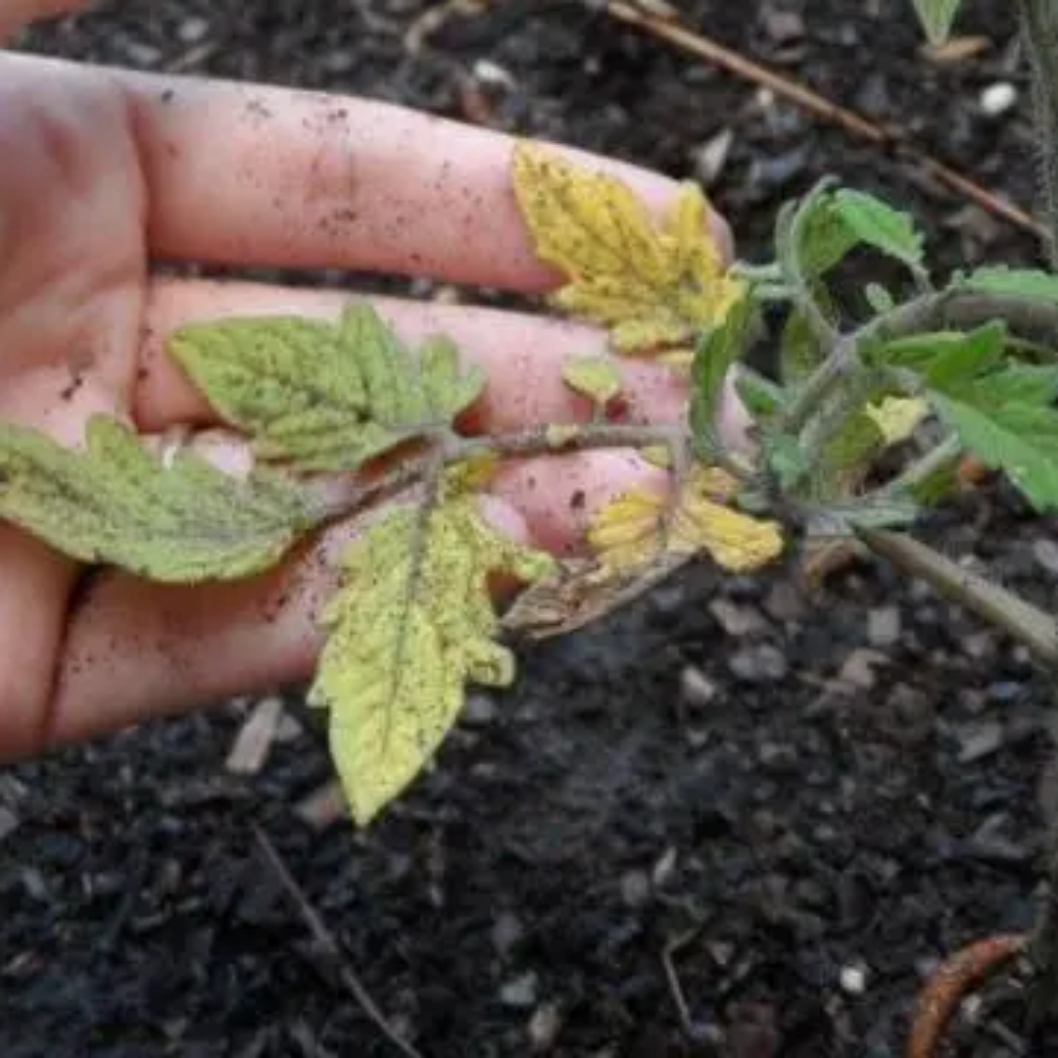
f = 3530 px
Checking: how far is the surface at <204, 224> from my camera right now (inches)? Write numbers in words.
seventeen inches

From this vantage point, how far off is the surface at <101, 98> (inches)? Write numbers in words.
seventeen inches

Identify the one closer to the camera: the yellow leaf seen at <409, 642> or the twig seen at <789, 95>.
the yellow leaf

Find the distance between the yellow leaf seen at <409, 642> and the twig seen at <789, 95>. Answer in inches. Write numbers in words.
seven inches

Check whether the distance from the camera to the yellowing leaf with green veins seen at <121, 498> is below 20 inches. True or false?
true

